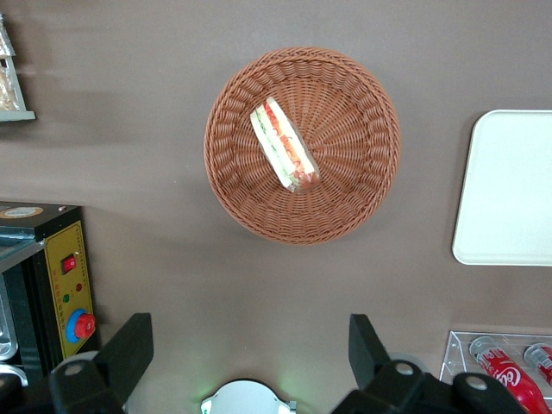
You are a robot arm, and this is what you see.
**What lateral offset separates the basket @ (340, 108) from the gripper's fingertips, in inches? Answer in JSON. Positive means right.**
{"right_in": 4.3}

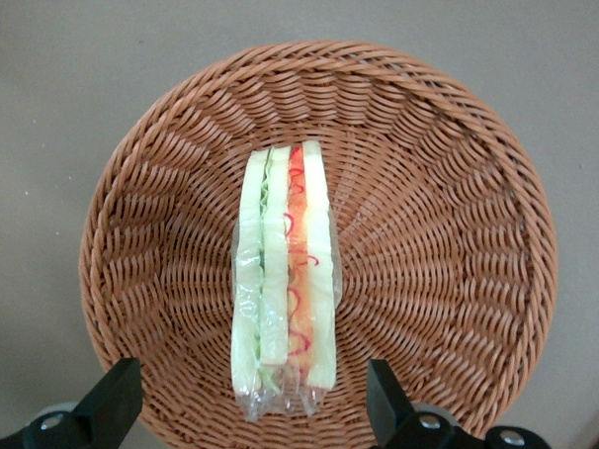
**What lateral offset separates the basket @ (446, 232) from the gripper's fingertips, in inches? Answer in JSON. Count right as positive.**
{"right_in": 4.9}

